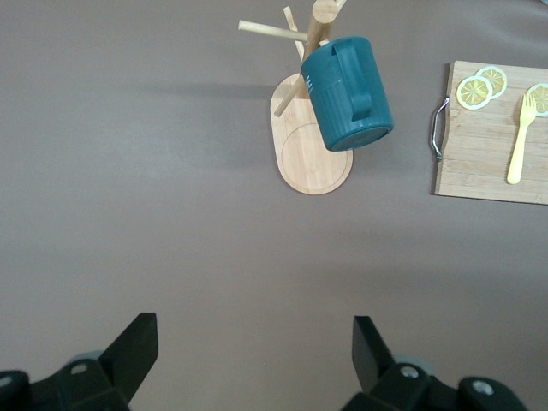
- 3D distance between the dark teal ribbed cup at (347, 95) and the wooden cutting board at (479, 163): 0.407 meters
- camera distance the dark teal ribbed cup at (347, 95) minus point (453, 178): -0.277 meters
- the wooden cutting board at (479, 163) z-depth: 0.597 meters
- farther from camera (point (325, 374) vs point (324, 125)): point (325, 374)
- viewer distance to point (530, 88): 0.585 meters
